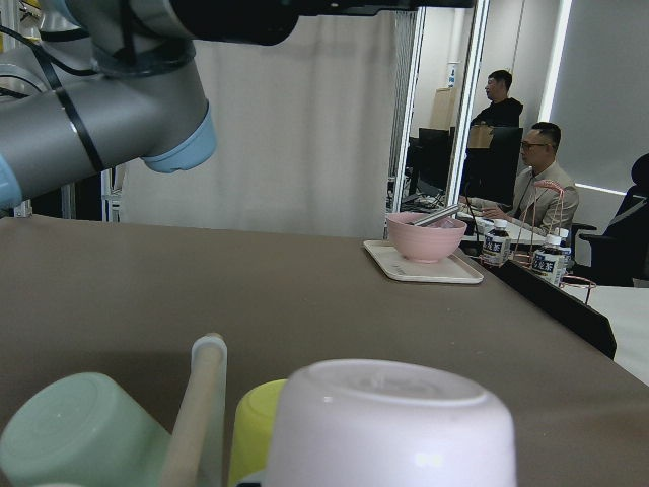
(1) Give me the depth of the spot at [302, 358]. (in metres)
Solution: 0.626
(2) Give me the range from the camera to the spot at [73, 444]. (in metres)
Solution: 0.206
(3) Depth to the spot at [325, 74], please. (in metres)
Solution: 1.849
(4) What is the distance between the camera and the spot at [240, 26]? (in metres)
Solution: 0.333
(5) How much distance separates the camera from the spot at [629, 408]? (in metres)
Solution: 0.572
